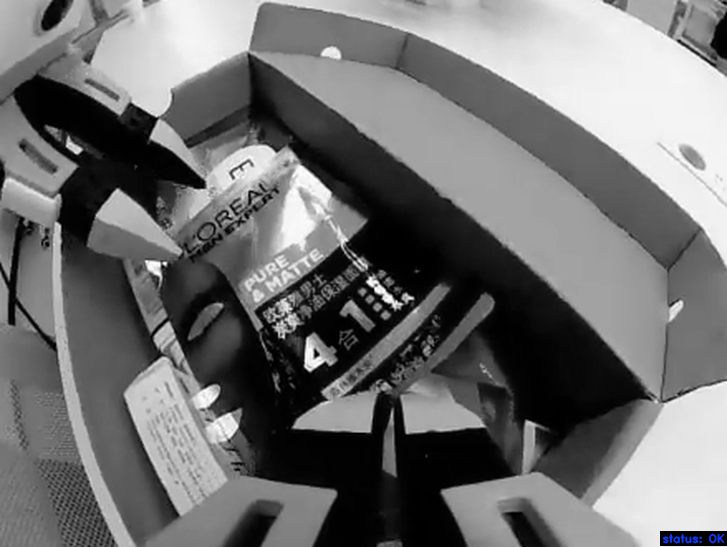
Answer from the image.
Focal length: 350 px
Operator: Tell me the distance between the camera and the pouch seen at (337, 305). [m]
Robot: ~0.143 m
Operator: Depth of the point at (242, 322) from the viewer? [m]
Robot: ~0.147 m
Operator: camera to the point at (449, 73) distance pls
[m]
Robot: ~0.253 m
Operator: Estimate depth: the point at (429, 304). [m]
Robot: ~0.130 m
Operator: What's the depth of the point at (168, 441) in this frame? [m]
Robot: ~0.104 m
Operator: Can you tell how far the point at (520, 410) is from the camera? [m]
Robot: ~0.120 m
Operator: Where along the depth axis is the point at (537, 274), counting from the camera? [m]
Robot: ~0.099 m
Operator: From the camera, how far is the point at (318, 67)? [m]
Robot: ~0.207 m
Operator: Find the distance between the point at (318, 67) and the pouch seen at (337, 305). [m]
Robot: ~0.167 m
